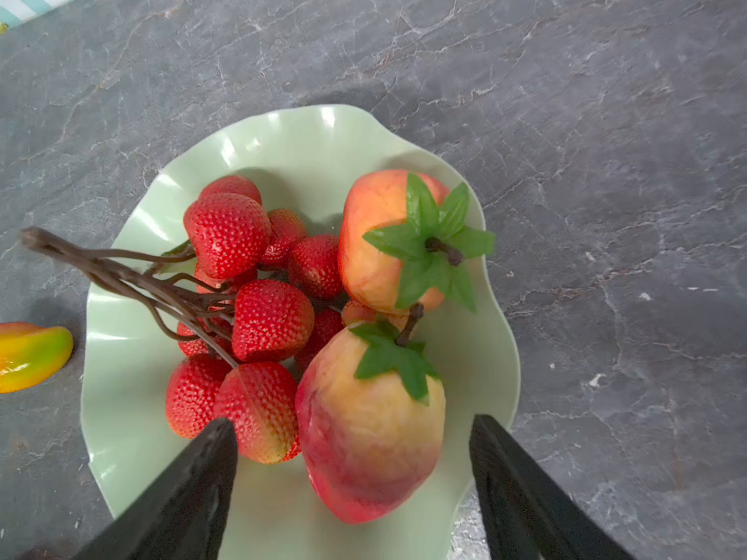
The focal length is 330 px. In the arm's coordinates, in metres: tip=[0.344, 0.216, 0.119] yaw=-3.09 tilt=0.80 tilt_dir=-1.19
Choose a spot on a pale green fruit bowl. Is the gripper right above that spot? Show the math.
Pale green fruit bowl: at (304, 151)
Where the gripper would land: (363, 429)
Error right in the image ~ -0.045 m
Error up in the image ~ 0.125 m
Image right, in the arm's axes = (cos(yaw), sin(yaw)) = (cos(-3.09), sin(-3.09)) = (-0.999, -0.052)
Image up, in the arm's axes = (-sin(yaw), cos(yaw)) = (0.052, -0.999)
Move = error right * image right + error up * image up = -0.045 * (-0.999, -0.052) + 0.125 * (0.052, -0.999) = (0.051, -0.123) m
Goal = tip + move = (0.344, 0.216) + (0.051, -0.123) = (0.395, 0.093) m
Distance to move = sqrt(0.051**2 + (-0.123)**2) = 0.133 m
Lined up (within 0.02 m)? 0.133 >= 0.02, so no
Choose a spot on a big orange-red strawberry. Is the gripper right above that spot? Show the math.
Big orange-red strawberry: at (274, 317)
Where the gripper would land: (363, 429)
Error right in the image ~ -0.047 m
Error up in the image ~ 0.037 m
Image right, in the arm's axes = (cos(yaw), sin(yaw)) = (cos(-3.09), sin(-3.09)) = (-0.999, -0.052)
Image up, in the arm's axes = (-sin(yaw), cos(yaw)) = (0.052, -0.999)
Move = error right * image right + error up * image up = -0.047 * (-0.999, -0.052) + 0.037 * (0.052, -0.999) = (0.049, -0.035) m
Goal = tip + move = (0.344, 0.216) + (0.049, -0.035) = (0.393, 0.181) m
Distance to move = sqrt(0.049**2 + (-0.035)**2) = 0.060 m
Lined up (within 0.02 m)? 0.060 >= 0.02, so no
